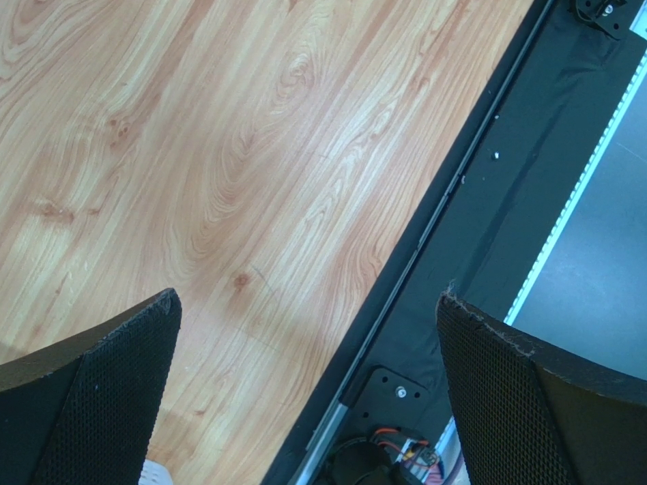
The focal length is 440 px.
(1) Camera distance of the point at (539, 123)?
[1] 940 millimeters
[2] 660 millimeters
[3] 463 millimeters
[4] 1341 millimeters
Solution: [3]
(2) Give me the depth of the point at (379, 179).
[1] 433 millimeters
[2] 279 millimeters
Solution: [1]
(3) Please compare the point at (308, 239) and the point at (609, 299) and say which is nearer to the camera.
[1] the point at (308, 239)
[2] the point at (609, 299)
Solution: [1]
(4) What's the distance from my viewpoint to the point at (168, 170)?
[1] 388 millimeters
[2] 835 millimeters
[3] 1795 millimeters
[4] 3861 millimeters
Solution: [1]
